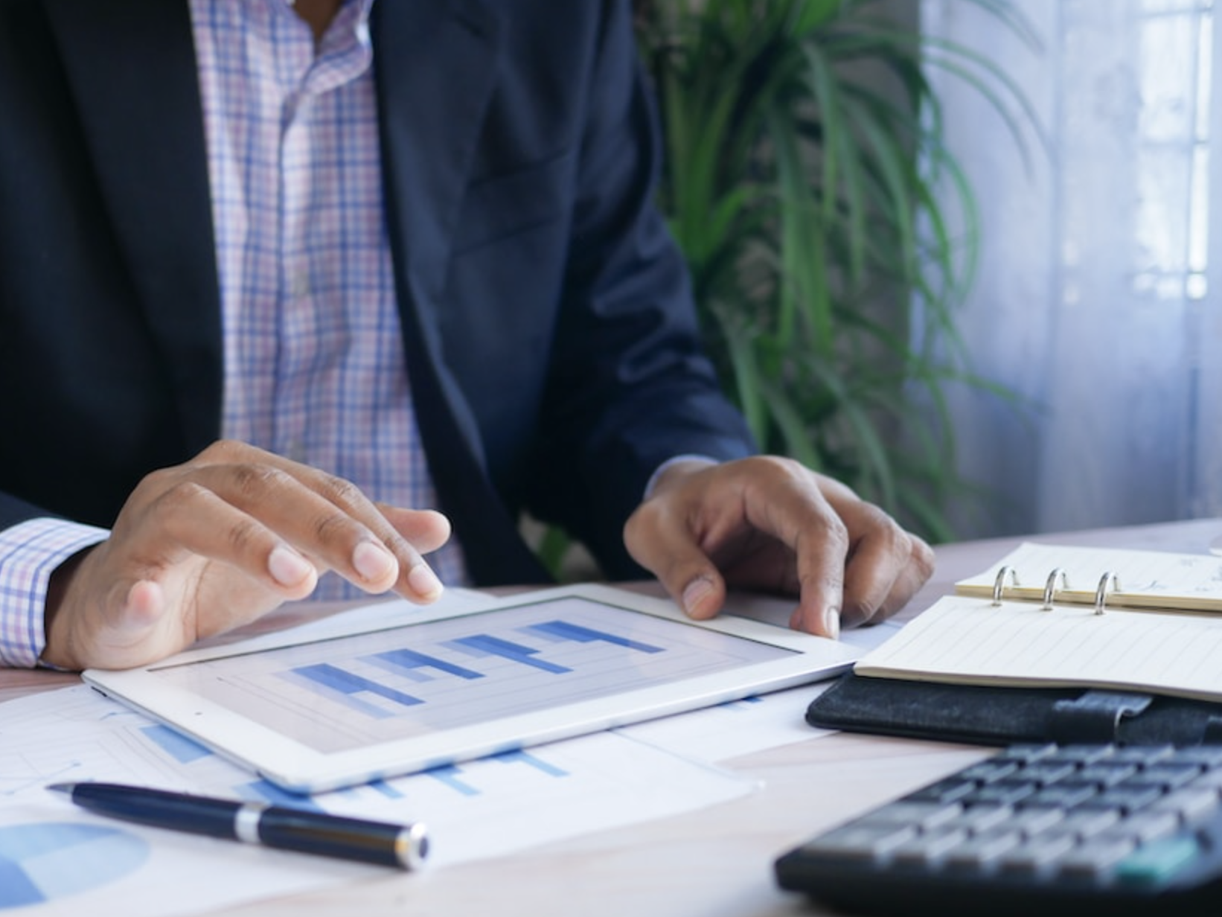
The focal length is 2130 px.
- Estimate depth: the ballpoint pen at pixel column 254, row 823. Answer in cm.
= 61.5
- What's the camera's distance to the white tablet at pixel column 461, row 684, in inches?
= 29.6
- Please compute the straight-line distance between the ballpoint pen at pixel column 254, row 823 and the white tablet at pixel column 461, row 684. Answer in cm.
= 15.2
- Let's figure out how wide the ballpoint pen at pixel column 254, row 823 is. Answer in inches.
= 0.4
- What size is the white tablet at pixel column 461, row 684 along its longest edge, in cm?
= 27.4
